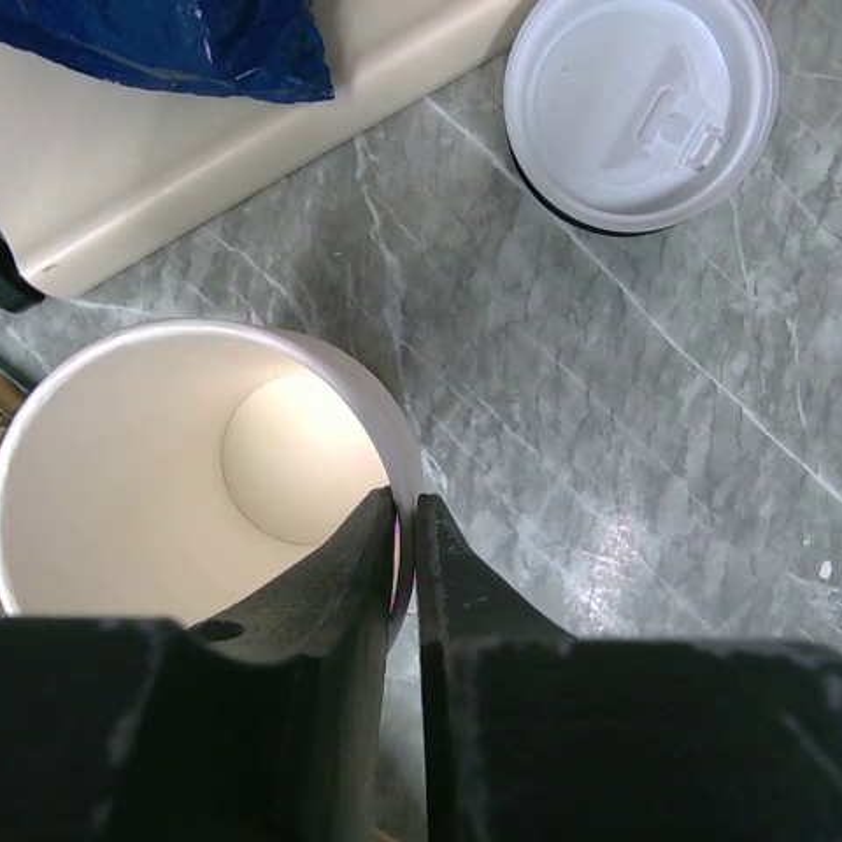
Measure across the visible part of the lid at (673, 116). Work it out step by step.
Real size ≈ 9.1 cm
Edge pixels: (506, 116), (772, 116)
Size in pixels = 772 − 506 = 266 px
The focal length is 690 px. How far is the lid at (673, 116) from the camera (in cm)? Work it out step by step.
Depth = focal length × real size / size in pixels = 690 × 9.1 / 266 = 23.6 cm
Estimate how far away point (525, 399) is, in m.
0.29
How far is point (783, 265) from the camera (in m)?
0.28
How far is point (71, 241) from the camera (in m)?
0.26
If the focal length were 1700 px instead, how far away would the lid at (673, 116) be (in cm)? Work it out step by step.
Depth = focal length × real size / size in pixels = 1700 × 9.1 / 266 = 58.2 cm
